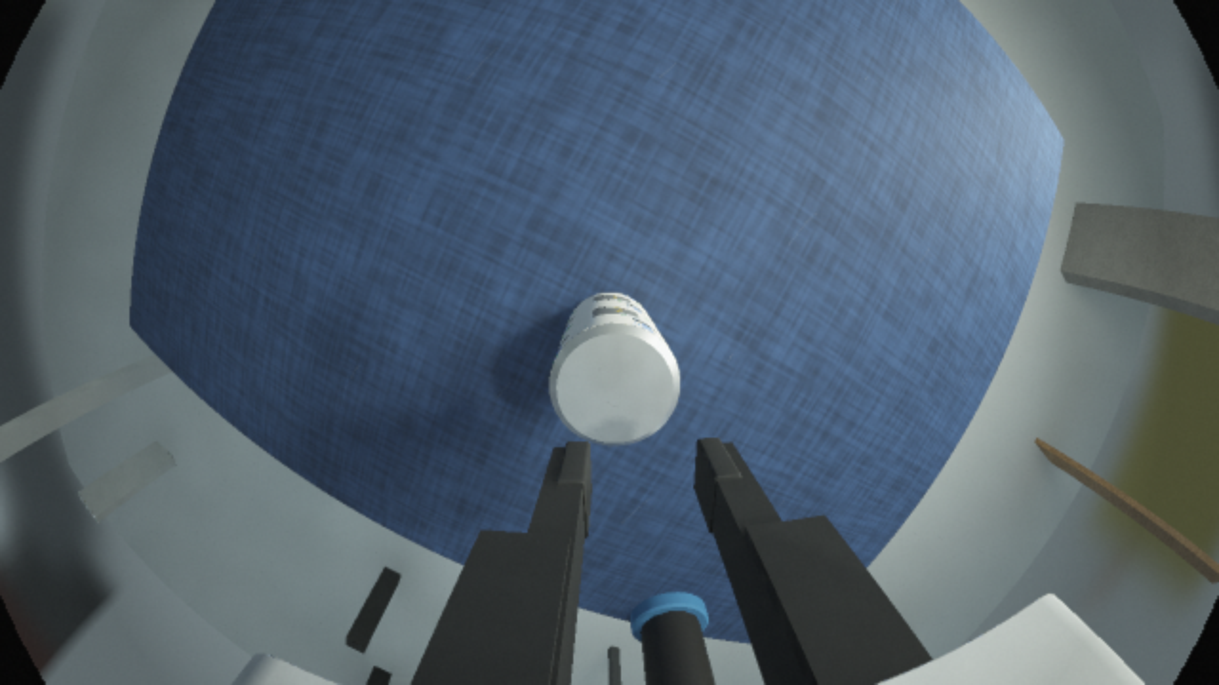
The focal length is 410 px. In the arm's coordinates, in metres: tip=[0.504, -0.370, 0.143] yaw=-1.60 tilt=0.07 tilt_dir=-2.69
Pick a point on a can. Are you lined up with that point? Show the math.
Can: at (614, 373)
Going straight down, the gripper lands at: (630, 401)
Offset right in the picture ≈ -0.008 m
Offset up in the picture ≈ 0.015 m
Picture right, in the arm's axes = (cos(yaw), sin(yaw)) = (cos(-1.60), sin(-1.60)) = (-0.029, -1.000)
Picture up, in the arm's axes = (-sin(yaw), cos(yaw)) = (1.000, -0.029)
Move = offset right × picture right + offset up × picture up = -0.008 × (-0.029, -1.000) + 0.015 × (1.000, -0.029) = (0.015, 0.008) m
Target = tip + move = (0.504, -0.370) + (0.015, 0.008) = (0.519, -0.362) m
Distance to move = √(0.015² + 0.008²) = 0.017 m
Lined up (within 0.02 m)? 0.017 < 0.02, so yes
